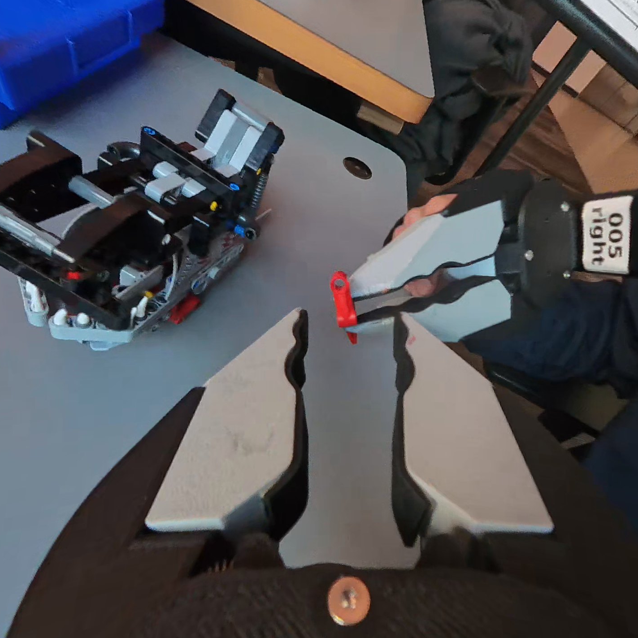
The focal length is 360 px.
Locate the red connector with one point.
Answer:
[343, 304]

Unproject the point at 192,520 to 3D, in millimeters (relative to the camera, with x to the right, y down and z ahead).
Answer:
(-21, 36, 63)

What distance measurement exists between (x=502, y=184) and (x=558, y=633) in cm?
18.9

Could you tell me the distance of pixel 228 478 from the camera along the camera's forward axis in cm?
7.0

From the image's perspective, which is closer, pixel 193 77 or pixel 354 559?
pixel 354 559

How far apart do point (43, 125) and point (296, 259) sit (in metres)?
0.20

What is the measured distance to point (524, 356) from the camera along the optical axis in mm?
349

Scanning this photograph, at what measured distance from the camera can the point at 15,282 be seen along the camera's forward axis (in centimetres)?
21.4

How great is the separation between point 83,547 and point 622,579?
8.6 cm

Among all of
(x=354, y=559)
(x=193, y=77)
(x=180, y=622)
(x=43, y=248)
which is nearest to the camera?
(x=180, y=622)

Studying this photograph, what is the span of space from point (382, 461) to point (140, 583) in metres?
0.19

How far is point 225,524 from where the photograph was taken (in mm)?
62

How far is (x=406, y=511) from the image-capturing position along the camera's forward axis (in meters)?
0.07

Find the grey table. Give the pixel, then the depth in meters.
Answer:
(62, 453), 0.173 meters

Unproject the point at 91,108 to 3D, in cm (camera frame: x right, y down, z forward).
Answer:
(-17.1, -16.1, 31.6)

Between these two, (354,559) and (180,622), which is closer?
(180,622)

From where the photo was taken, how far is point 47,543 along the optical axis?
0.15m

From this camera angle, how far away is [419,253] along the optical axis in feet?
0.53

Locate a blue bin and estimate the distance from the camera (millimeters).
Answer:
[29, 11], 355 millimeters

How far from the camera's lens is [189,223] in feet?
0.62
